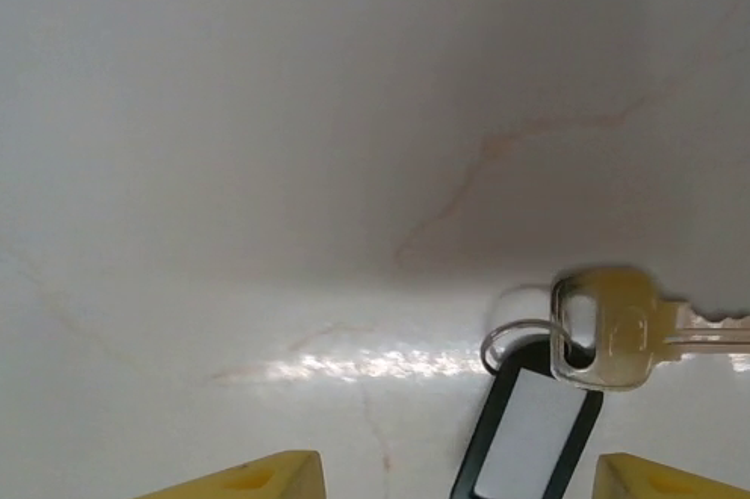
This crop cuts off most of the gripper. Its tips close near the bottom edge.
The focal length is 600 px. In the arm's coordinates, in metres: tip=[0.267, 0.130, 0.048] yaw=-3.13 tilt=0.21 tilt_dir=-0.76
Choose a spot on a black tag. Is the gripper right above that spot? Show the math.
Black tag: at (525, 452)
Spot straight below the gripper: (482, 377)
Error right in the picture: about 0.010 m
Error up in the picture: about -0.018 m
Picture right, in the arm's axes = (cos(yaw), sin(yaw)) = (cos(-3.13), sin(-3.13)) = (-1.000, -0.012)
Picture up, in the arm's axes = (-sin(yaw), cos(yaw)) = (0.012, -1.000)
Move = error right * picture right + error up * picture up = 0.010 * (-1.000, -0.012) + (-0.018) * (0.012, -1.000) = (-0.010, 0.018) m
Target = tip + move = (0.267, 0.130) + (-0.010, 0.018) = (0.257, 0.148) m
Distance to move = sqrt((-0.010)^2 + 0.018^2) = 0.021 m
Lined up (within 0.02 m)? 0.021 >= 0.02, so no
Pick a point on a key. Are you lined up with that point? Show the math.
Key: at (635, 334)
Spot straight below the gripper: (482, 377)
Error right in the picture: about 0.030 m
Error up in the picture: about 0.013 m
Picture right, in the arm's axes = (cos(yaw), sin(yaw)) = (cos(-3.13), sin(-3.13)) = (-1.000, -0.012)
Picture up, in the arm's axes = (-sin(yaw), cos(yaw)) = (0.012, -1.000)
Move = error right * picture right + error up * picture up = 0.030 * (-1.000, -0.012) + 0.013 * (0.012, -1.000) = (-0.030, -0.013) m
Target = tip + move = (0.267, 0.130) + (-0.030, -0.013) = (0.237, 0.117) m
Distance to move = sqrt((-0.030)^2 + (-0.013)^2) = 0.033 m
Lined up (within 0.02 m)? 0.033 >= 0.02, so no
